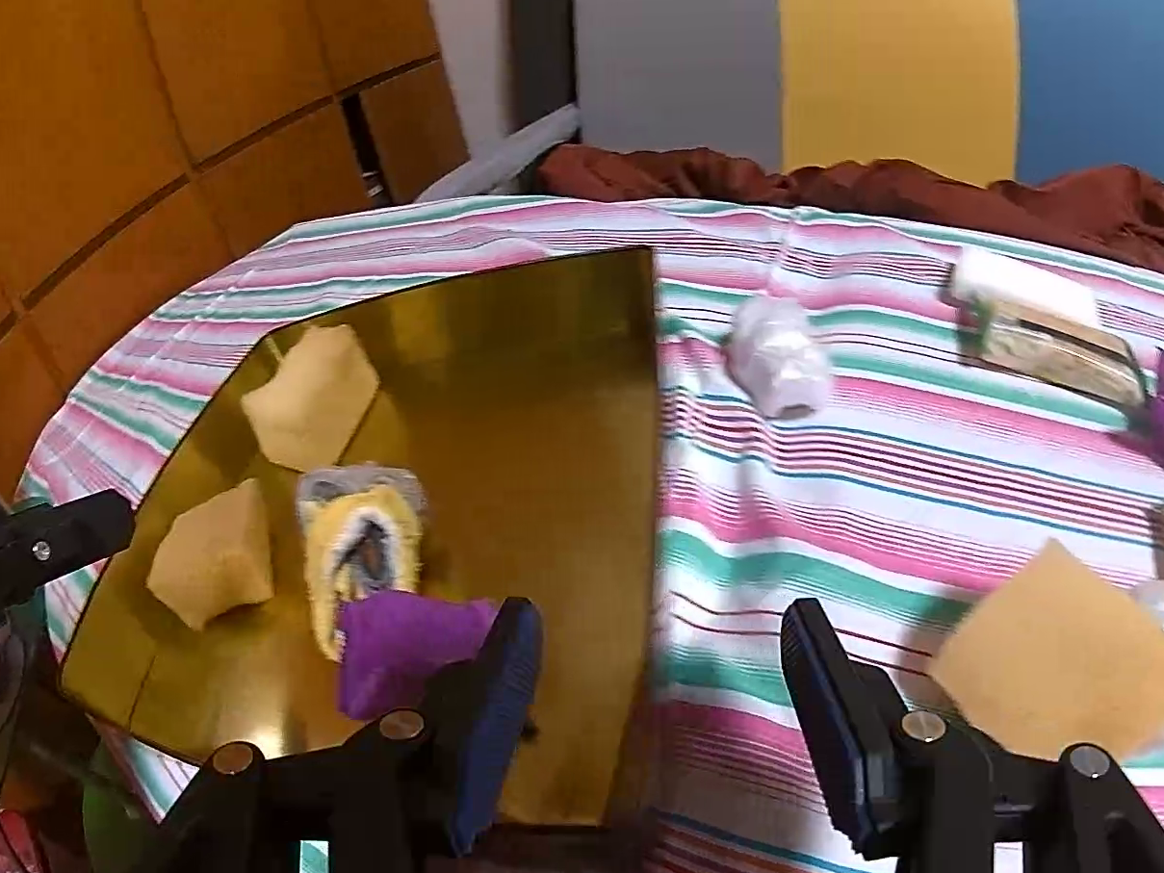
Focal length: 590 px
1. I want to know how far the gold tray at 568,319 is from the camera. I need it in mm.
~336 mm
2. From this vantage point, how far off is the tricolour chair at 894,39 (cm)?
~69.1 cm
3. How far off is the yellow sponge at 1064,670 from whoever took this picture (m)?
~0.129 m
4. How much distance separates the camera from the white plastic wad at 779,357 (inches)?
~10.4 in
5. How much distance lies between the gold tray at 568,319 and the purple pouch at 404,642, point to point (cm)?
~22.0 cm
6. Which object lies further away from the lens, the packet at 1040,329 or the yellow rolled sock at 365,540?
the packet
